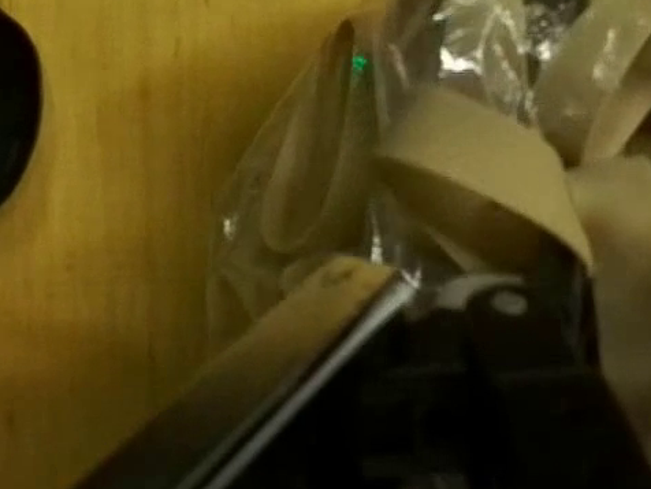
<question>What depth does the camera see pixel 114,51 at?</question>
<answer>12.0 inches</answer>
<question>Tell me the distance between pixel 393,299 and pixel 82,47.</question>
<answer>8.0 inches</answer>
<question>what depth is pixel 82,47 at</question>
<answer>12.0 inches</answer>
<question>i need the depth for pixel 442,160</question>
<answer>6.0 inches</answer>
